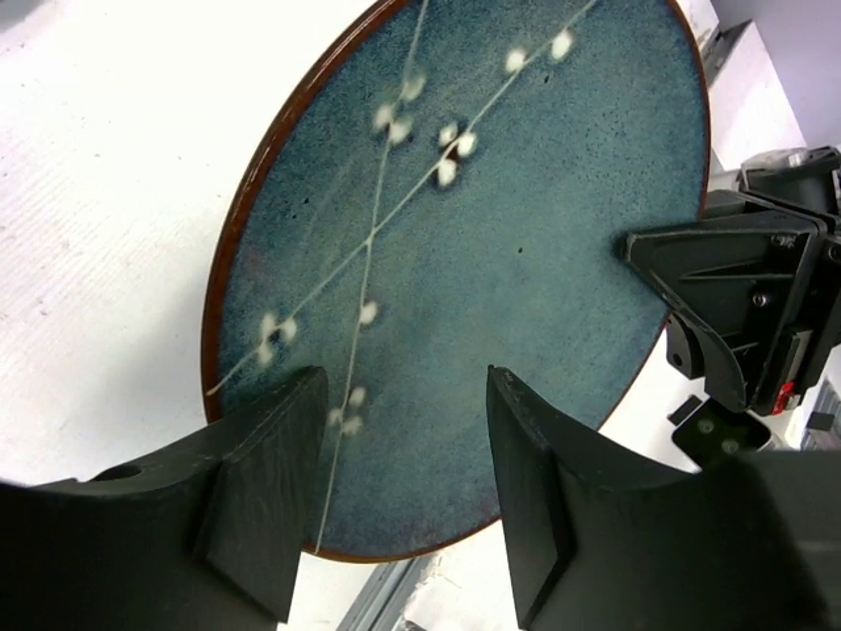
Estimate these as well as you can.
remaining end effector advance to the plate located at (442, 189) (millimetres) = 43
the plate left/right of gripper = right
